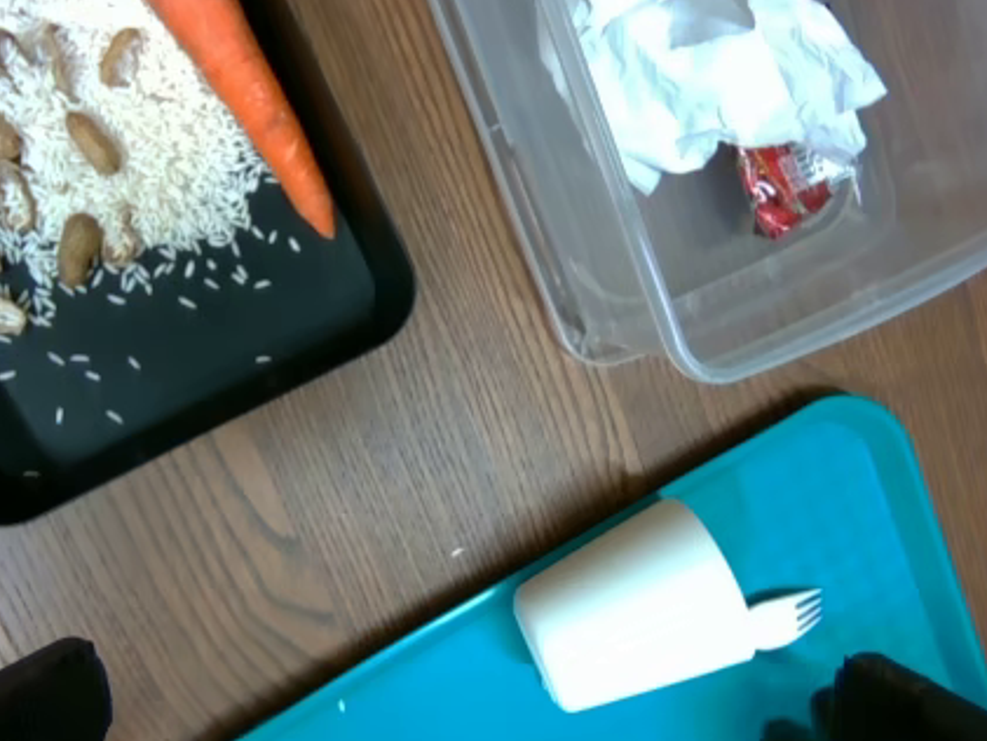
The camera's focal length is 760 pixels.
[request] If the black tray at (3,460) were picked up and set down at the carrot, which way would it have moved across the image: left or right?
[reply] right
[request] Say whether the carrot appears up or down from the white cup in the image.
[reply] up
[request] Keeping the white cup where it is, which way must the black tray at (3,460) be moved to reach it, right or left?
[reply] right
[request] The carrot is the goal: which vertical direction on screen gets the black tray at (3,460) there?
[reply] up
